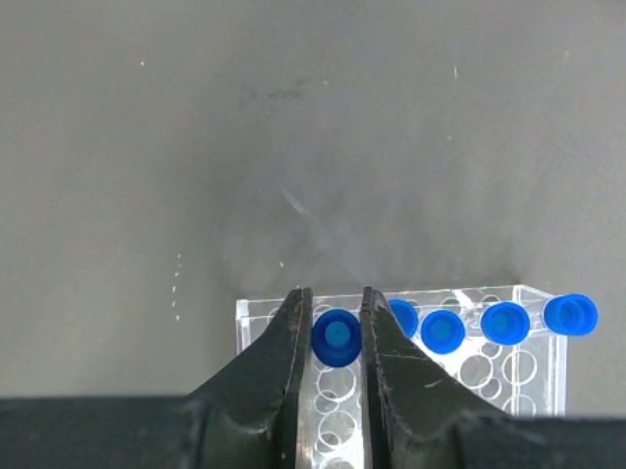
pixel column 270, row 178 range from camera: 9.0 inches.
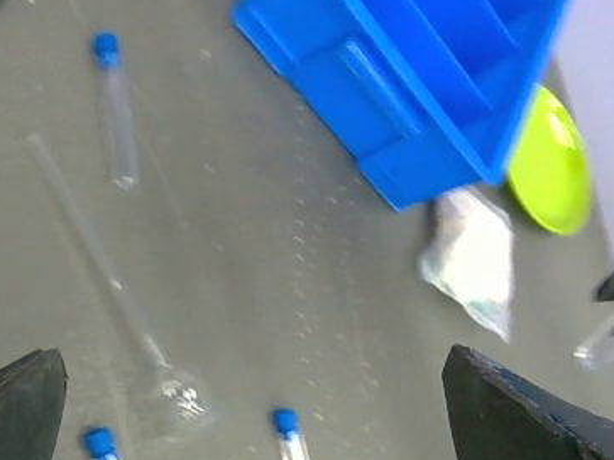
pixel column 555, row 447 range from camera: 3.7 inches.
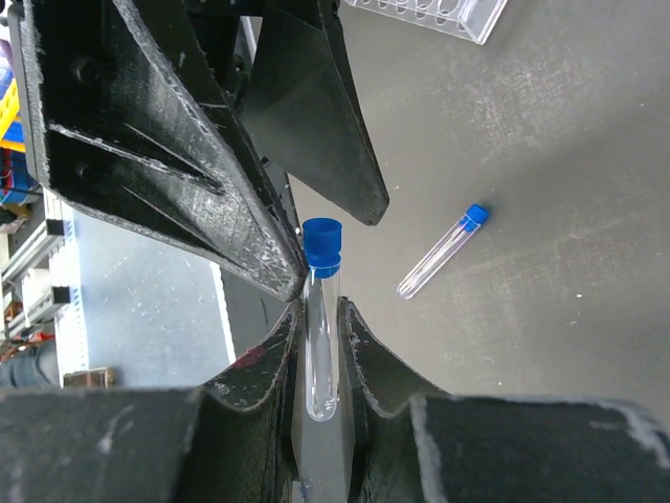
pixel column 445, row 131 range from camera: 11.4 inches.
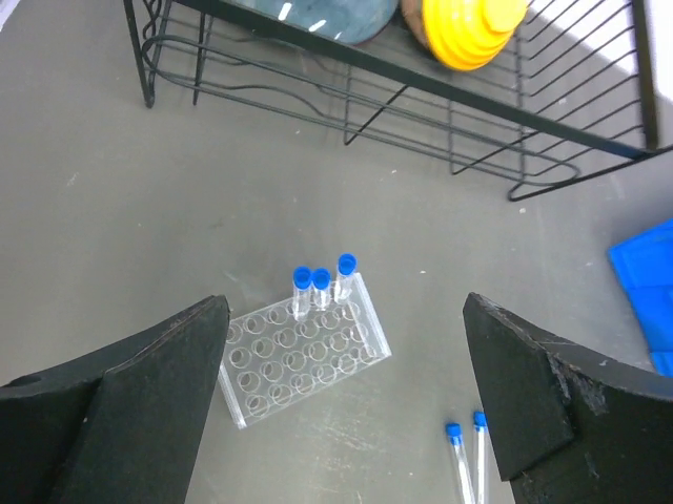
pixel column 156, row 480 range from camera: 3.7 inches.
